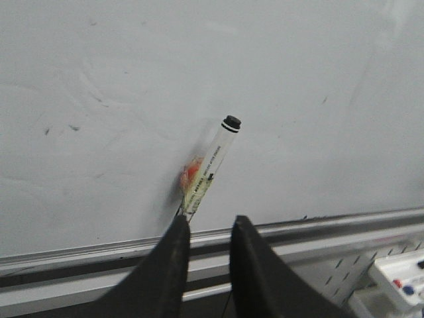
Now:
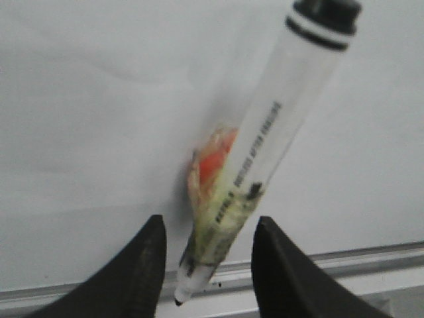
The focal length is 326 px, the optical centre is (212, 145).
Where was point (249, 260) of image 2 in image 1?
[199, 231]
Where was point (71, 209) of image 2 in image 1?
[128, 193]
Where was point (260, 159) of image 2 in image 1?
[213, 164]
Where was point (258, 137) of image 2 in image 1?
[212, 157]
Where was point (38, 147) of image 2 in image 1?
[128, 162]
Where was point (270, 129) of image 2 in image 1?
[217, 154]
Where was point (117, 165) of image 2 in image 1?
[154, 171]
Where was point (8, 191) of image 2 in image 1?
[108, 182]
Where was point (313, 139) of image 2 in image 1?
[229, 162]
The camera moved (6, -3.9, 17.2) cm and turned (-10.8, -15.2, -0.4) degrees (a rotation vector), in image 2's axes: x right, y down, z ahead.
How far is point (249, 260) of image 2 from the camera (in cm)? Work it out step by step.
Match in image 1: (199, 231)
Lens distortion: small
Without the rotation = (199, 231) rotated by (10.8, 15.2, 0.4) degrees = (286, 169)
Shift in y = 169 - 260 = -91 px
Pixels from centre = 169 - 145 = 24 px
Depth = (focal length * move down - pixels from centre * move ahead) / shift = (326 * (-3.9) - 24 * 17.2) / (-91) = (-1271.4 - 412.8) / (-91) = -1684.2 / (-91) = 18.5 cm
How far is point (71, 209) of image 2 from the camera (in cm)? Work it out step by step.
Match in image 1: (128, 193)
Lens distortion: small
Without the rotation = (128, 193) rotated by (10.8, 15.2, 0.4) degrees = (217, 130)
Shift in x = 217 - 71 = 146 px
Pixels from centre = 217 - 212 = 5 px
Depth = (focal length * move right - pixels from centre * move ahead) / shift = (326 * 6 - 5 * 17.2) / 146 = (1956 - 86) / 146 = 1870 / 146 = 12.8 cm
